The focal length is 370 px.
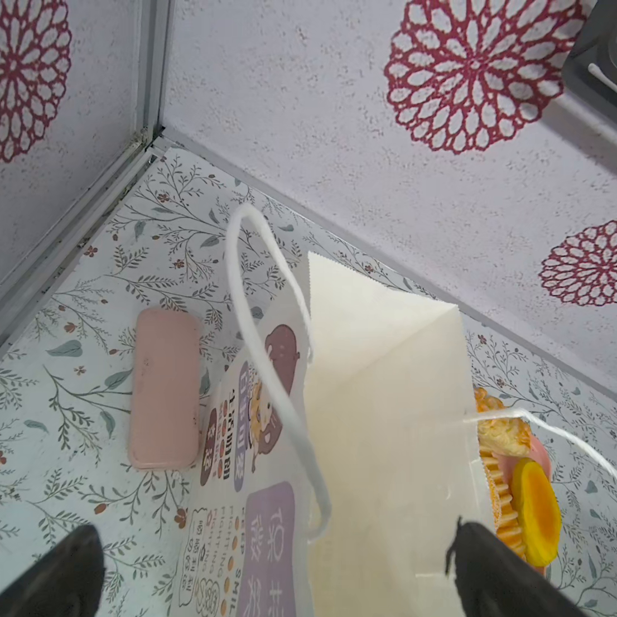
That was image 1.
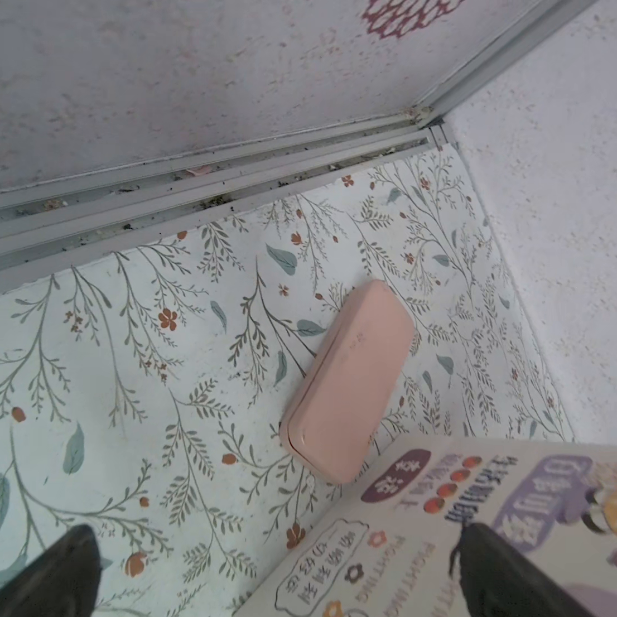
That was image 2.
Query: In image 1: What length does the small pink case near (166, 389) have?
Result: It's 16 cm long.
